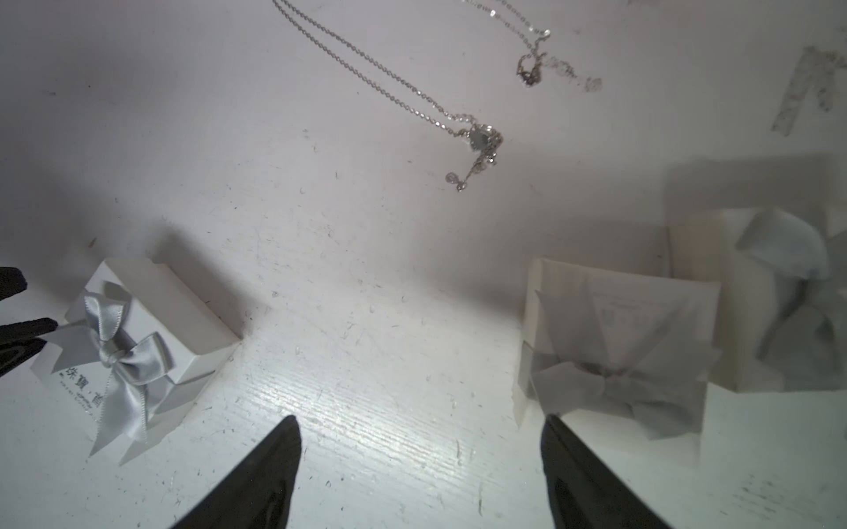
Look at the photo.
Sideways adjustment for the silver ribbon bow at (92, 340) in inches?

6.8 inches left

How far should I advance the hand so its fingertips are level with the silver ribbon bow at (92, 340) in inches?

2.3 inches

